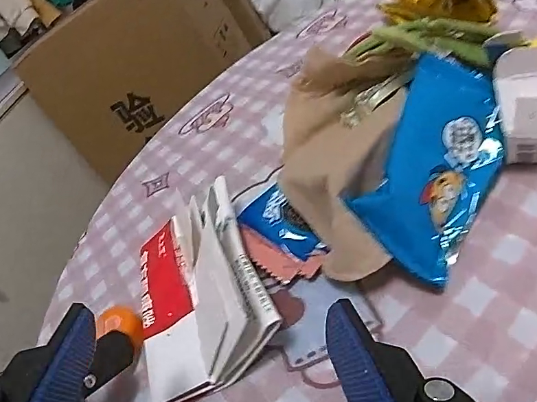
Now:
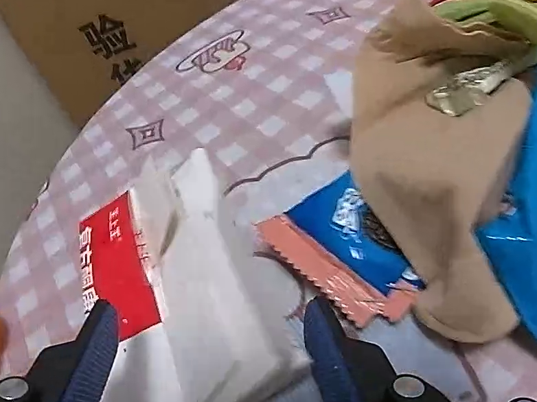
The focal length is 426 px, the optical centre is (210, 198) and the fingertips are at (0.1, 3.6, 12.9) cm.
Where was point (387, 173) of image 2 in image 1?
[294, 177]
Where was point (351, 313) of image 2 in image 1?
[279, 276]
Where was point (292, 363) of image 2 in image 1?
[260, 321]
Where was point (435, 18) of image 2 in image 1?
[337, 58]
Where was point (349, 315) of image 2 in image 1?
[277, 277]
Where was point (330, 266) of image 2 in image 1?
[264, 247]
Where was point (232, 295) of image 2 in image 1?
[225, 279]
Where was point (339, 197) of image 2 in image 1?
[268, 199]
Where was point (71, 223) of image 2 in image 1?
[103, 255]
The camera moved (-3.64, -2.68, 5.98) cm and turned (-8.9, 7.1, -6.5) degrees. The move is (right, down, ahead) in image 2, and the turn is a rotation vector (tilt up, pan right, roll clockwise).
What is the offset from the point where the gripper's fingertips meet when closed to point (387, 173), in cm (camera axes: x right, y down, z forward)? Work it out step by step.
In image 1: (294, 177)
Lens distortion: noticeable, but triangulation still works here
Corrected for the turn = (294, 177) rotated by (8.9, -7.1, 6.5) degrees = (247, 117)
Shift in x = 247 - 387 = -140 px
Pixels from centre = 247 - 210 = 37 px
Depth = (focal length · move right - pixels from centre · move ahead) / shift = (426 · (-3.64) - 37 · 5.98) / (-140) = (-1550.64 - 221.26) / (-140) = -1771.9 / (-140) = 12.7 cm
Right of the camera ≈ 5.6 cm
Down from the camera ≈ -0.8 cm
From the fingertips = (right, down, depth) - fingertips = (5.6, -0.8, 12.7) - (0.1, 3.6, 12.9) = (5.5, -4.4, -0.2) cm
Between the fingers? no
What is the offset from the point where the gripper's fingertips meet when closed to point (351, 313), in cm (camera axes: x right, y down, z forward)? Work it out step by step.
In image 1: (279, 276)
Lens distortion: noticeable, but triangulation still works here
Corrected for the turn = (279, 276) rotated by (8.9, -7.1, 6.5) degrees = (220, 213)
Shift in x = 220 - 351 = -131 px
Pixels from centre = 220 - 210 = 10 px
Depth = (focal length · move right - pixels from centre · move ahead) / shift = (426 · (-3.64) - 10 · 5.98) / (-131) = (-1550.64 - 59.8) / (-131) = -1610.44 / (-131) = 12.3 cm
Right of the camera ≈ 4.4 cm
Down from the camera ≈ 3.6 cm
From the fingertips = (right, down, depth) - fingertips = (4.4, 3.6, 12.3) - (0.1, 3.6, 12.9) = (4.3, 0.0, -0.6) cm
Between the fingers? maybe
